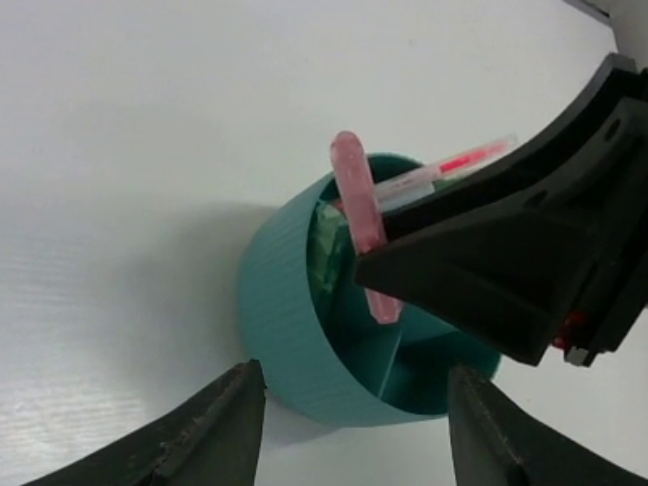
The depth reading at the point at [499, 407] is 106 millimetres.
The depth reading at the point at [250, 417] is 133 millimetres.
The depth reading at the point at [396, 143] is 509 millimetres.
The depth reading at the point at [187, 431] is 101 millimetres.
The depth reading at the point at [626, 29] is 888 millimetres.
